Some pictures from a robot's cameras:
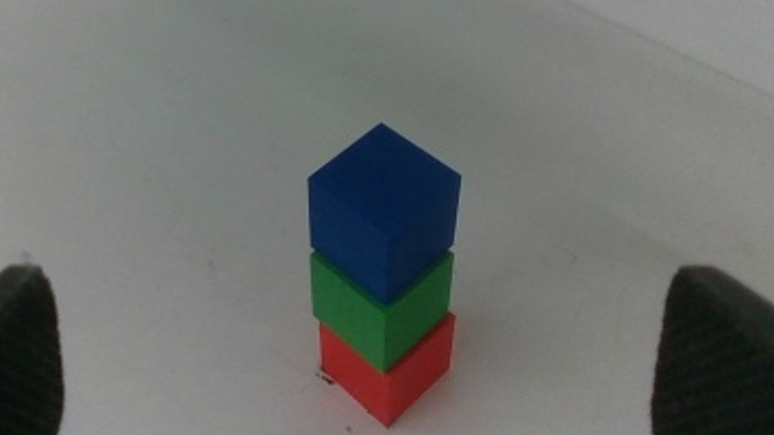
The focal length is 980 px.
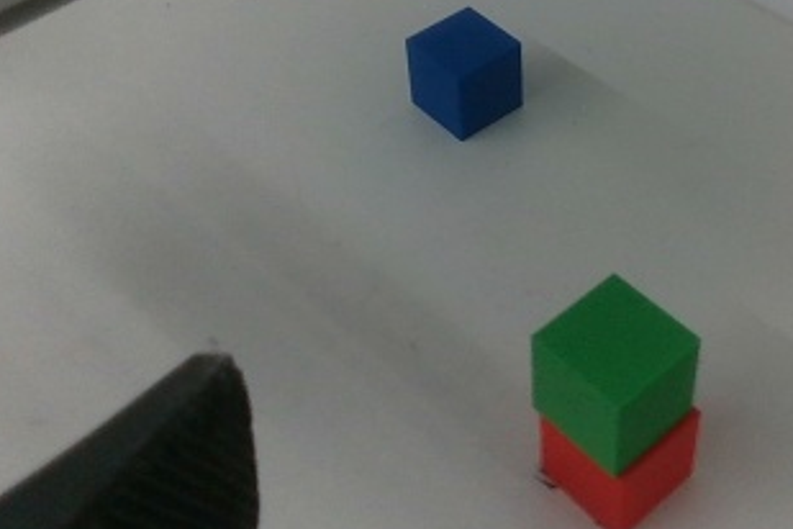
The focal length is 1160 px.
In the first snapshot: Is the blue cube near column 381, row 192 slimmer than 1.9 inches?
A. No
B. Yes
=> A
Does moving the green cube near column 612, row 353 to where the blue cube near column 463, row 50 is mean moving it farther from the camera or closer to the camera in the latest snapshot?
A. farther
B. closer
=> A
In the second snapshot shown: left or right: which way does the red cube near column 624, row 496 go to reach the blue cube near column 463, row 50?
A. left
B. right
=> A
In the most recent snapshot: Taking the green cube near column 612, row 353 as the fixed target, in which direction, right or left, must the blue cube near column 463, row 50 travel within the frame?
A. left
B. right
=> B
